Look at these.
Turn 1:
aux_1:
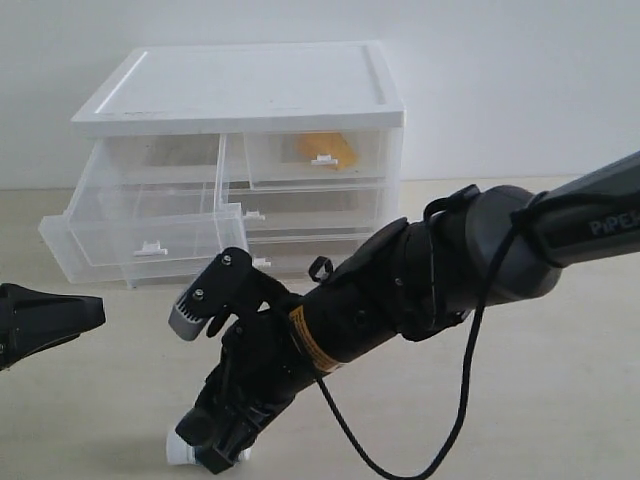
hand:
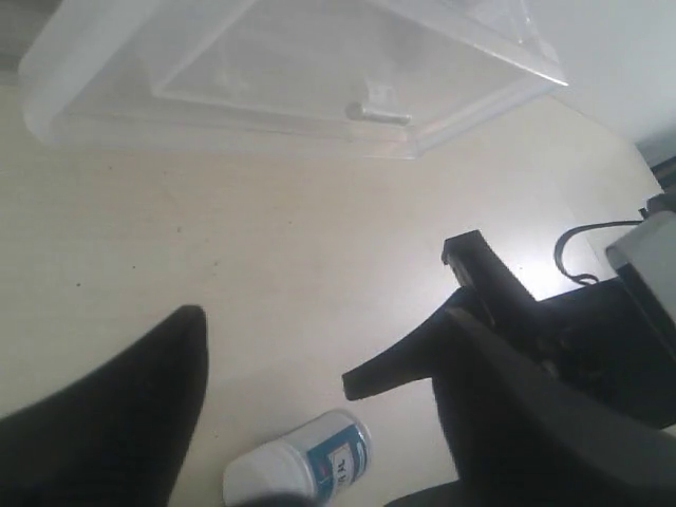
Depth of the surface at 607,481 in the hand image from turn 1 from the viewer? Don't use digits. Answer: fifty-six millimetres
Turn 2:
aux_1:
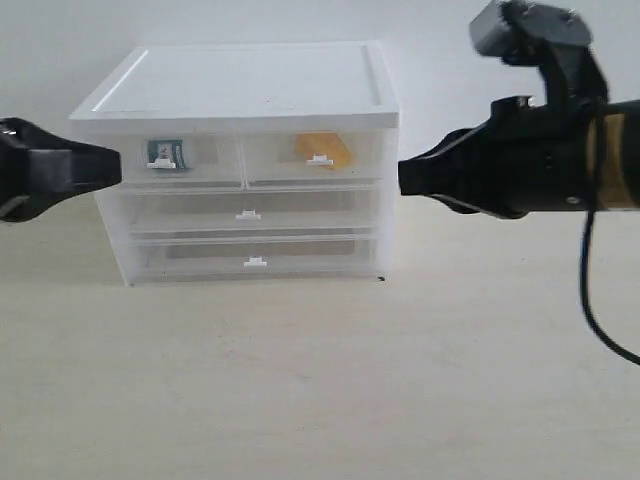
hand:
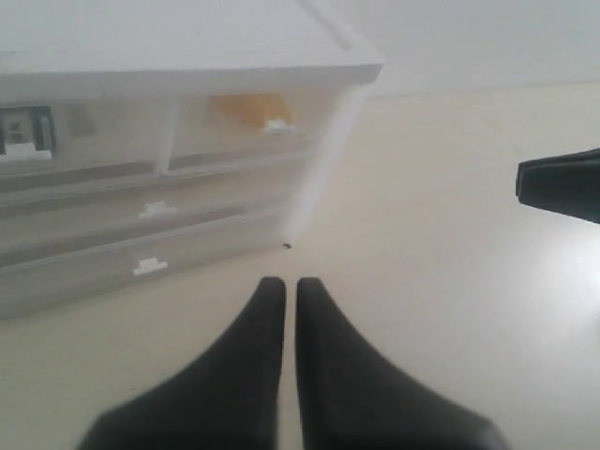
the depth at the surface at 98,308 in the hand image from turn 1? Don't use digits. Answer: two hundred forty-one millimetres
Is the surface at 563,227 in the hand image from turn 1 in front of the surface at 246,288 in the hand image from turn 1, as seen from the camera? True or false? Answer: false
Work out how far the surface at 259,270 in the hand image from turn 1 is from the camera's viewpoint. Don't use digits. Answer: three hundred eighteen millimetres
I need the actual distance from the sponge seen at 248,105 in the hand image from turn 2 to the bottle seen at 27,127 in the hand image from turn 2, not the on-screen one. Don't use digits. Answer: one hundred forty-four millimetres
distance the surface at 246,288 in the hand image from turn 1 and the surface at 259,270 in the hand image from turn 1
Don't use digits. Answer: seventeen millimetres
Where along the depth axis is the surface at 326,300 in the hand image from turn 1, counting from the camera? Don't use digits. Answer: three hundred forty-six millimetres
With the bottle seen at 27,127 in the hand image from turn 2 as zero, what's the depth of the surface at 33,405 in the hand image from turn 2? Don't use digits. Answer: eighty-three millimetres
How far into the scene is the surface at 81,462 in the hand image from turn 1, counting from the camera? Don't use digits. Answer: sixty millimetres
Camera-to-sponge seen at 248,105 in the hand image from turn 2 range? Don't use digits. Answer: three hundred forty-four millimetres
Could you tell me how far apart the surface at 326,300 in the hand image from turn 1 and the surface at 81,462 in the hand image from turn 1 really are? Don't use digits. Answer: two hundred eighty-seven millimetres
